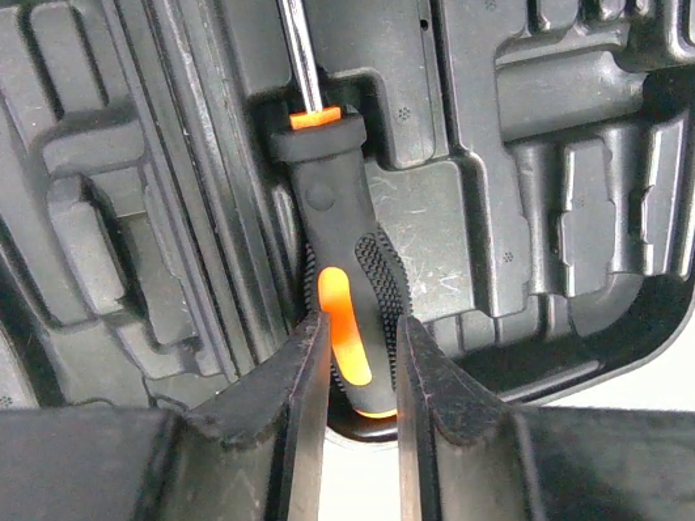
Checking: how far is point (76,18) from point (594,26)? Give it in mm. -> 148 mm
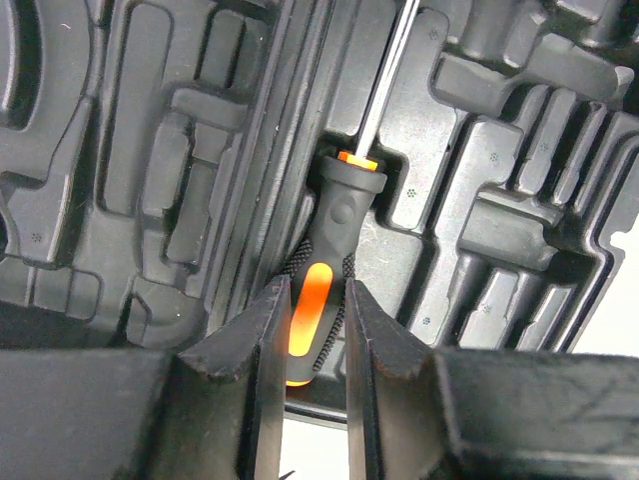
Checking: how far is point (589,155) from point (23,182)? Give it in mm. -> 222 mm
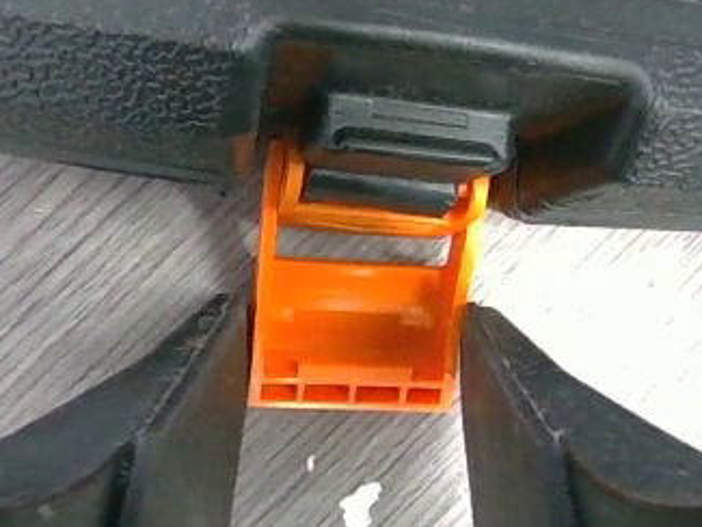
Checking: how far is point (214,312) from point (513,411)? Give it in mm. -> 56 mm
